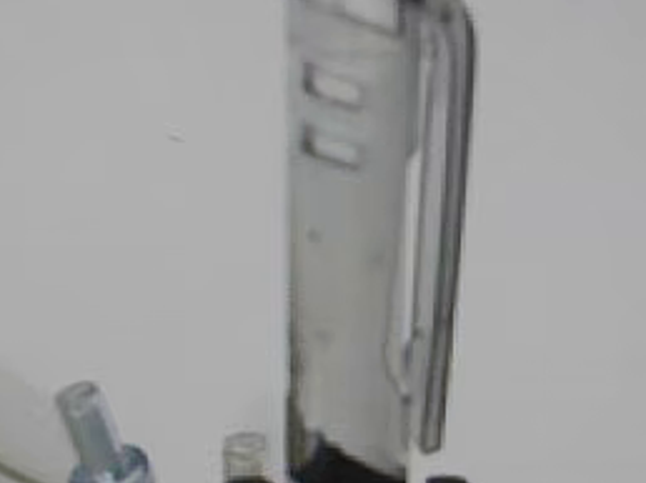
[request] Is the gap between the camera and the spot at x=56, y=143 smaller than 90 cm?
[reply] yep
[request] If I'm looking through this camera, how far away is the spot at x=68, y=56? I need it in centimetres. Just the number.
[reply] 50.3
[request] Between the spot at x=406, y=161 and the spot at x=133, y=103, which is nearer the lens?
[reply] spot at x=406, y=161
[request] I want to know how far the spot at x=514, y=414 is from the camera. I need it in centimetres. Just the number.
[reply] 35.5
